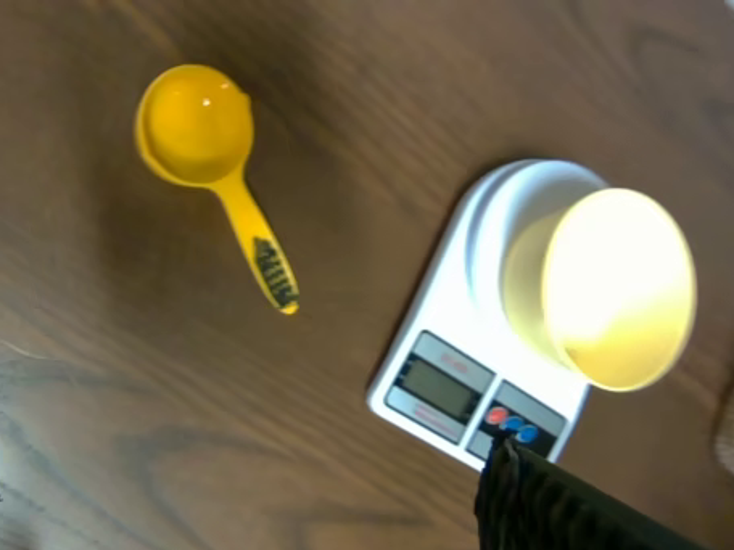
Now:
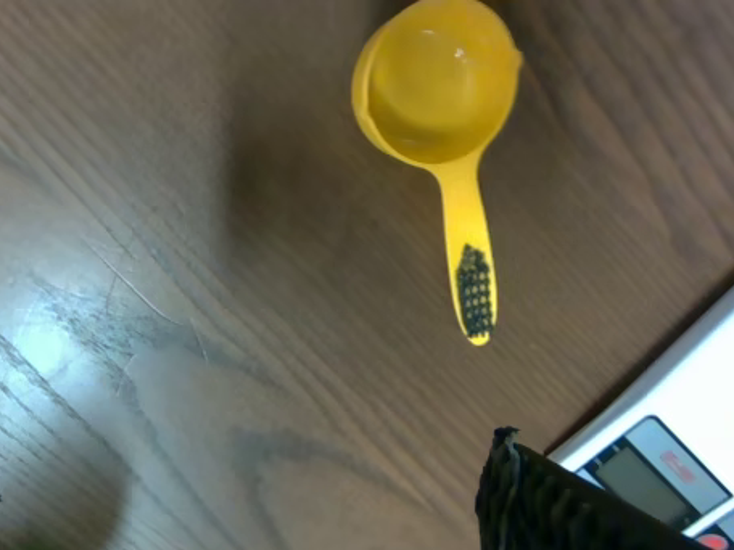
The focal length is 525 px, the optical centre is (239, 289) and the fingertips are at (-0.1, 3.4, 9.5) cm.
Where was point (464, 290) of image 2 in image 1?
[265, 273]
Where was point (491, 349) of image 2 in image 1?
[301, 315]
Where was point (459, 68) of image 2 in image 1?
[209, 113]
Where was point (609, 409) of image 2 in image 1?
[397, 336]
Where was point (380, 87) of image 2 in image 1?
[156, 136]
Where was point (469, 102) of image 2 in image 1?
[223, 135]
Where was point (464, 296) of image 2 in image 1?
[266, 277]
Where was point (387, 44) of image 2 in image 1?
[150, 104]
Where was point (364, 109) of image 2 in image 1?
[147, 153]
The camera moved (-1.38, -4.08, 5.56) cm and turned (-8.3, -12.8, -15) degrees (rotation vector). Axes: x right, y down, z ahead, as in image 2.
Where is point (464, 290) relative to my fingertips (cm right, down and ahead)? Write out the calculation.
Match in image 1: (265, 273)
Lens distortion: small
With the camera's turn undone = (265, 273) rotated by (8.3, 12.8, 15) degrees = (400, 218)
Disparity in y = 218 − 290 = -72 px
Pixels from centre = 218 − 289 = -71 px
Depth = (focal length × move down − pixels from centre × move ahead) ÷ disparity = (525 × (-4.08) − (-71) × 5.56) ÷ (-72) = (-2142 − (-394.76)) ÷ (-72) = -1747.24 ÷ (-72) = 24.3 cm
Right of the camera = (x − centre x) × depth ÷ focal length = (464 − 239) × 24.3 ÷ 525 = 10.4 cm
Down from the camera = (y − centre y) × depth ÷ focal length = (290 − 289) × 24.3 ÷ 525 = 0.0 cm
From the fingertips = (right, down, depth) − fingertips = (10.4, 0.0, 24.3) − (-0.1, 3.4, 9.5) = (10.5, -3.4, 14.8) cm
Would the fingertips close on that exact spot? no
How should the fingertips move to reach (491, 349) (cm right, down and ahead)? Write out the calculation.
Match in image 1: (301, 315)
Lens distortion: small
With the camera's turn undone = (301, 315) rotated by (8.3, 12.8, 15) degrees = (425, 271)
Disparity in y = 271 − 349 = -78 px
Pixels from centre = 271 − 289 = -18 px
Depth = (focal length × move down − pixels from centre × move ahead) ÷ disparity = (525 × (-4.08) − (-18) × 5.56) ÷ (-78) = (-2142 − (-100.08)) ÷ (-78) = -2041.92 ÷ (-78) = 26.2 cm
Right of the camera = (x − centre x) × depth ÷ focal length = (491 − 239) × 26.2 ÷ 525 = 12.6 cm
Down from the camera = (y − centre y) × depth ÷ focal length = (349 − 289) × 26.2 ÷ 525 = 3.0 cm
From the fingertips = (right, down, depth) − fingertips = (12.6, 3.0, 26.2) − (-0.1, 3.4, 9.5) = (12.7, -0.4, 16.7) cm
Would the fingertips close on that exact spot? no
